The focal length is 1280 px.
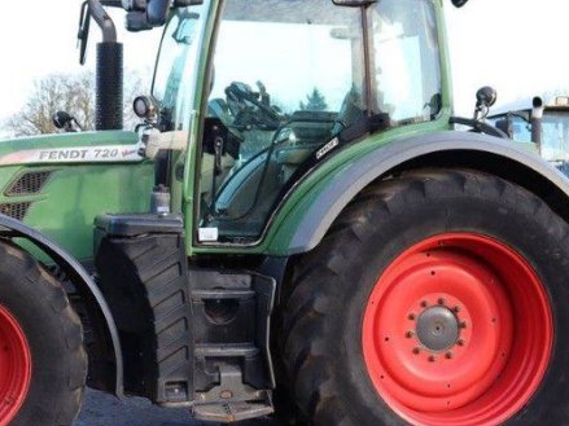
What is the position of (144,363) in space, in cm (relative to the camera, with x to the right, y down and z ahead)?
(-70, 75, 635)

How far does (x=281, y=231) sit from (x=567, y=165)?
23.1 ft

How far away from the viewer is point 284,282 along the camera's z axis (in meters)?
6.64

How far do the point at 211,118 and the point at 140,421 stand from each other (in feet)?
7.94

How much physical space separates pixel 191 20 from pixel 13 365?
217 cm

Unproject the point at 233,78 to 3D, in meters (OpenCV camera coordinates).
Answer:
(-0.27, -0.72, 6.82)

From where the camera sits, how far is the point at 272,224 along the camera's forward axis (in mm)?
6719

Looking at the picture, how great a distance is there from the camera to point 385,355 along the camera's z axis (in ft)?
22.0

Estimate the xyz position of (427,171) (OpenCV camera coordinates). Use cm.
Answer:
(74, -22, 675)

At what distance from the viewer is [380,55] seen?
7007mm

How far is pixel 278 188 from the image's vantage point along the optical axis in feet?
22.5

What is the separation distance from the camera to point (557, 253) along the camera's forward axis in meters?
6.78

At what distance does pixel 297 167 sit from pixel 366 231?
2.10 feet

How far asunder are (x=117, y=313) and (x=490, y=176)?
206cm

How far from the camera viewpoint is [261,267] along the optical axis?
6.73 metres

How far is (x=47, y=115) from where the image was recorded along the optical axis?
3225 centimetres

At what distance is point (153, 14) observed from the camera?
21.1 feet

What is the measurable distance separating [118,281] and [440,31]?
2.28 meters
